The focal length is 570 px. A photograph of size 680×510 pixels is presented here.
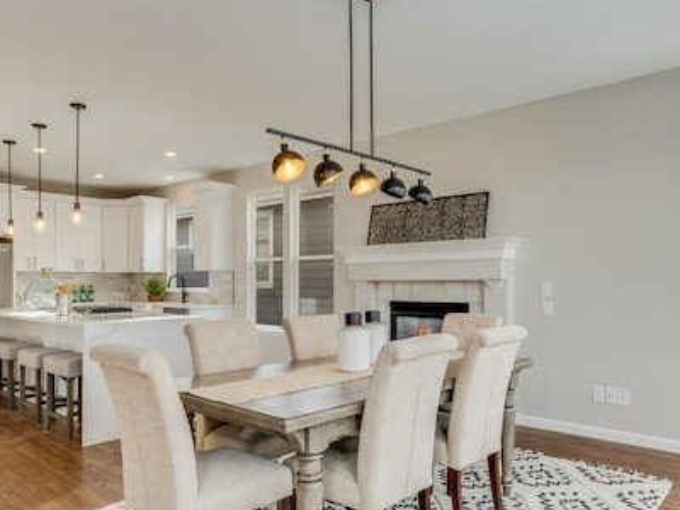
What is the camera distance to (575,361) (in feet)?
13.8

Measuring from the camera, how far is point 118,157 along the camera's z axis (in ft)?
21.3

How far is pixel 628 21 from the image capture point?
310 cm

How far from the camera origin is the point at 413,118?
16.3 feet

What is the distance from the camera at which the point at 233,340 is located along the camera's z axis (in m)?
3.22

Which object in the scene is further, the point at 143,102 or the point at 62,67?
the point at 143,102

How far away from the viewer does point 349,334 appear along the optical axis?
9.36ft

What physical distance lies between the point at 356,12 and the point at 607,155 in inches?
86.3

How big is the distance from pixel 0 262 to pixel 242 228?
9.80ft

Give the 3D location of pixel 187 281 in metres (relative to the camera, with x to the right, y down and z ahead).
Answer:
(-2.06, 0.37, 7.89)

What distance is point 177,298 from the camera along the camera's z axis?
7.91 m

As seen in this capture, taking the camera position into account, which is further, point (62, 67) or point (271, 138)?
point (271, 138)

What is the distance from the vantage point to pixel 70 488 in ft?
10.9

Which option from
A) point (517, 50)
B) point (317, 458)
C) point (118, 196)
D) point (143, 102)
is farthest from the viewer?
point (118, 196)

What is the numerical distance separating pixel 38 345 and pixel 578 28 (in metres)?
5.13

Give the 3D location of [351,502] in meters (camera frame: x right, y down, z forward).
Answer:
(0.04, 0.93, 2.13)

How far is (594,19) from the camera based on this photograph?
3085 mm

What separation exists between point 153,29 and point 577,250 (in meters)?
3.19

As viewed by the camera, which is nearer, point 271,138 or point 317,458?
point 317,458

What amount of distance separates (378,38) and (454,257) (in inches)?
77.5

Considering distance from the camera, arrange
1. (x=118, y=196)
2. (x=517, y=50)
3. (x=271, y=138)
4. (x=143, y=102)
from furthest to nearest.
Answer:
(x=118, y=196) > (x=271, y=138) > (x=143, y=102) > (x=517, y=50)

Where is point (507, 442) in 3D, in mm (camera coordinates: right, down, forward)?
(947, 1061, 3151)

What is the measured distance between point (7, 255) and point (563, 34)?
22.4 ft
